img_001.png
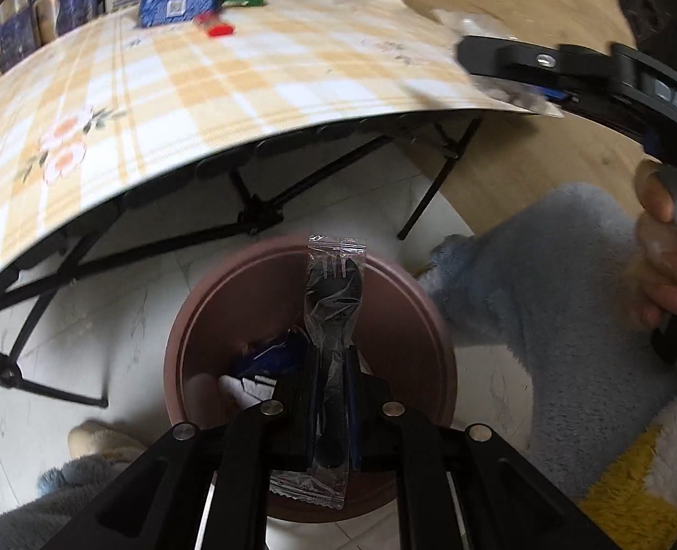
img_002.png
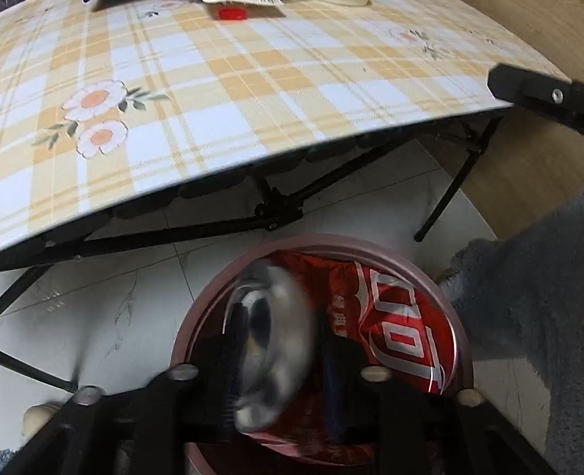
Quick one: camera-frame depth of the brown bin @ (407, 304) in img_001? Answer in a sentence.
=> The camera is 11.3 in from the brown bin @ (407, 304) in img_001.
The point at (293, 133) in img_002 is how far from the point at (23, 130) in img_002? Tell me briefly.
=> I'd say 5.9 in.
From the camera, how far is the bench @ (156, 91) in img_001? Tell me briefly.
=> 4.4 in or so.
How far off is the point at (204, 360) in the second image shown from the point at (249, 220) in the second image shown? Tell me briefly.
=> Straight line: 9.8 in.
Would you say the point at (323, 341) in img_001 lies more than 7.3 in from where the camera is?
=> No.
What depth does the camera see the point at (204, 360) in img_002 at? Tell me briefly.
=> I'd estimate 3.4 in.
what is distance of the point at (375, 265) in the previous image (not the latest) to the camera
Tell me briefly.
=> Its depth is about 11.3 in.
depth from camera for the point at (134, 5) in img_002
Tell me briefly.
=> Roughly 9.1 in from the viewpoint.
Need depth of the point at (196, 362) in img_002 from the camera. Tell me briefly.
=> Roughly 3.4 in.
